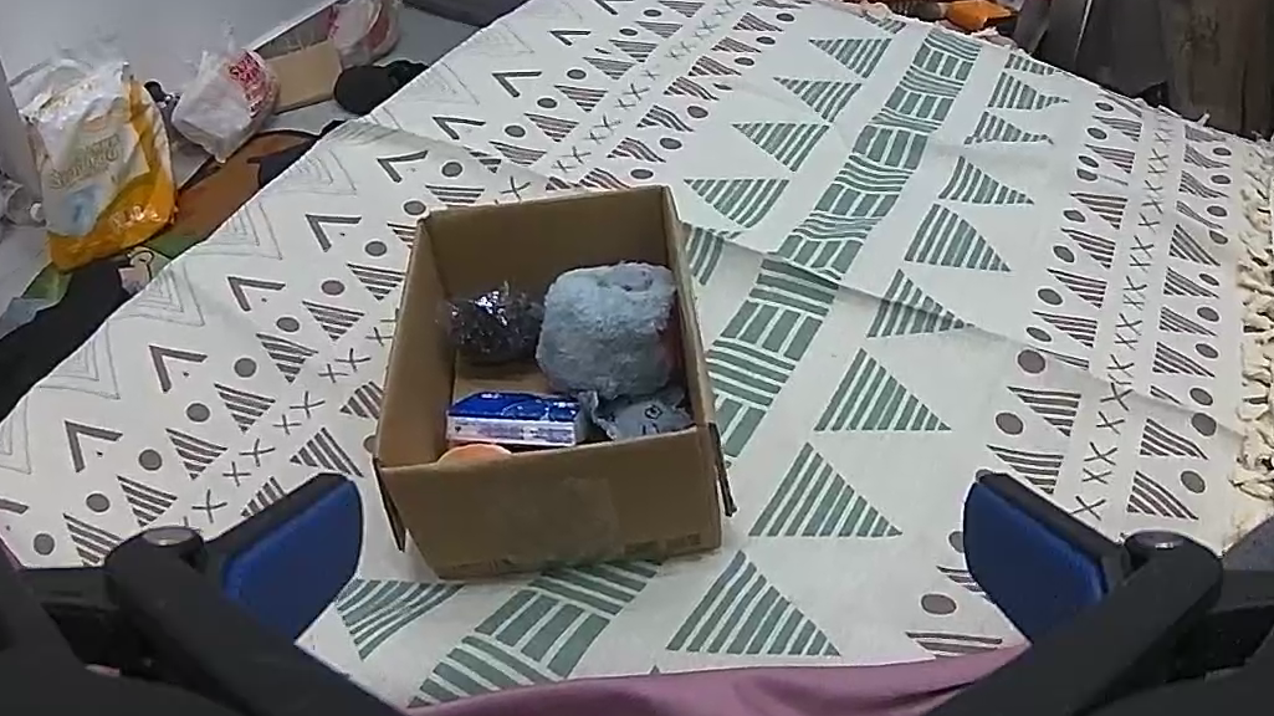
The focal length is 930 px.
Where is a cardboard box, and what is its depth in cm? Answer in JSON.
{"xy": [651, 495], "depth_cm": 40.8}
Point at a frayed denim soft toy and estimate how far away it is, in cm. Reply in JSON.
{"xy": [603, 337], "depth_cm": 47.2}
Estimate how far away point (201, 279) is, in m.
0.612
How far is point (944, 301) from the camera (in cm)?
58.7
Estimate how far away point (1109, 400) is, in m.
0.520
